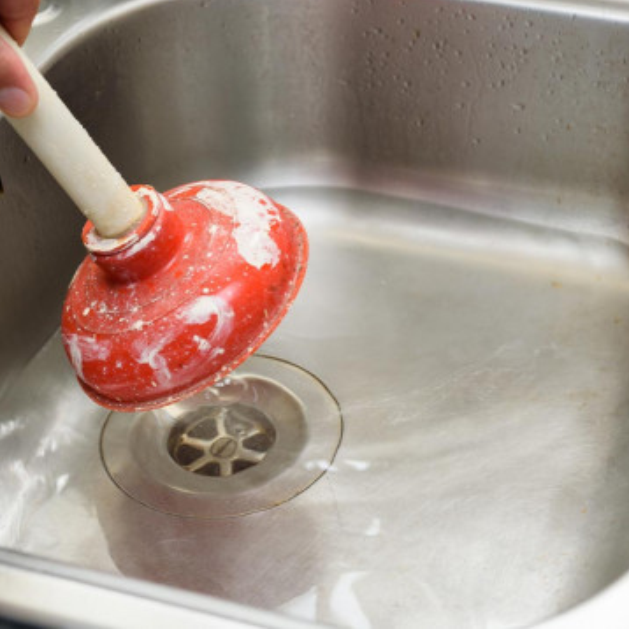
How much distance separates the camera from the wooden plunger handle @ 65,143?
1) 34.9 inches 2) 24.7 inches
2
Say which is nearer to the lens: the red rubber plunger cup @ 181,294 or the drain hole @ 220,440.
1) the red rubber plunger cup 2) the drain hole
1
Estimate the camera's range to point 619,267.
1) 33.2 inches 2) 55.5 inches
1
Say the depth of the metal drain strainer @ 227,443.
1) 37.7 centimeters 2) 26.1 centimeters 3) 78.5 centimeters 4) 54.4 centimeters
3
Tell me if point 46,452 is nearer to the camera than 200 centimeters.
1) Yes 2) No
1
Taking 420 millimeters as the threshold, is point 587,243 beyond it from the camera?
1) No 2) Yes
2
